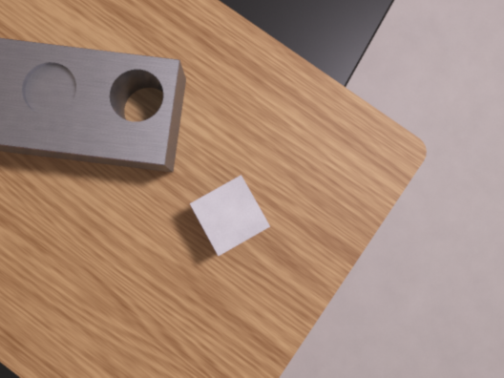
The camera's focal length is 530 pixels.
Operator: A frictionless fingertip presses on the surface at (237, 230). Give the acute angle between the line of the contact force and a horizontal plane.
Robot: 90 deg.
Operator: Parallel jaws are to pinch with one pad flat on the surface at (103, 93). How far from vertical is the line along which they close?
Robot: 0 deg.
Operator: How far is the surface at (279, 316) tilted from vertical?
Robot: 90 deg.
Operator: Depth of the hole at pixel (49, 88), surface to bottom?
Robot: 6 mm.
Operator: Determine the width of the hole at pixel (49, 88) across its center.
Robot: 40 mm.
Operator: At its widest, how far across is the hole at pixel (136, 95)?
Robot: 40 mm.
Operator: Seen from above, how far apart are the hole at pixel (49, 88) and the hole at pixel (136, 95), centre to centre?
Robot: 64 mm.
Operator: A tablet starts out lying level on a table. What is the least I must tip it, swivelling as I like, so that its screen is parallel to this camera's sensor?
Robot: 4 deg.
